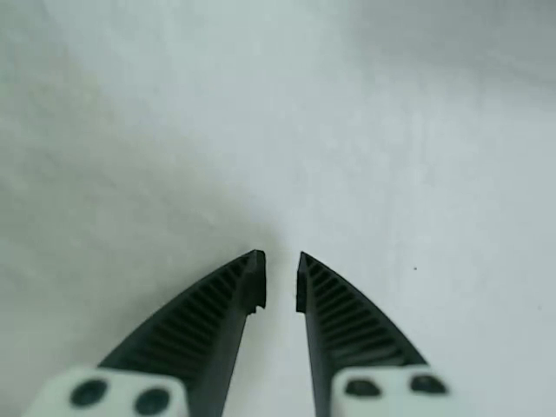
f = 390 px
[INFO] camera depth of point (90, 160): 12.2 cm
[INFO] camera depth of point (347, 58): 13.5 cm
[INFO] camera depth of point (446, 18): 14.1 cm
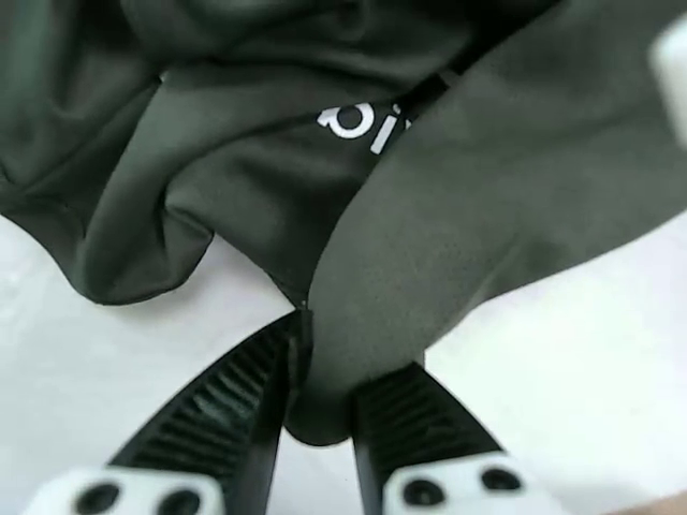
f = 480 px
[INFO] camera depth of point (287, 358): 11.6 cm
[INFO] camera depth of point (58, 496): 7.1 cm
[INFO] camera depth of point (158, 318): 17.2 cm
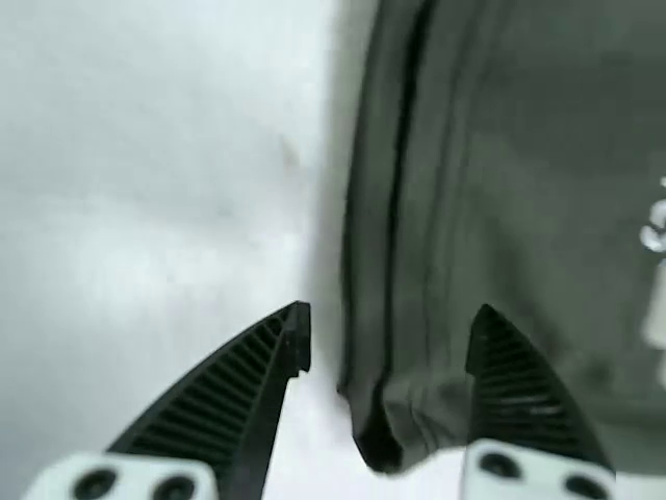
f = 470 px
[INFO] camera depth of point (582, 88): 13.0 cm
[INFO] camera depth of point (182, 480): 7.2 cm
[INFO] camera depth of point (102, 328): 15.3 cm
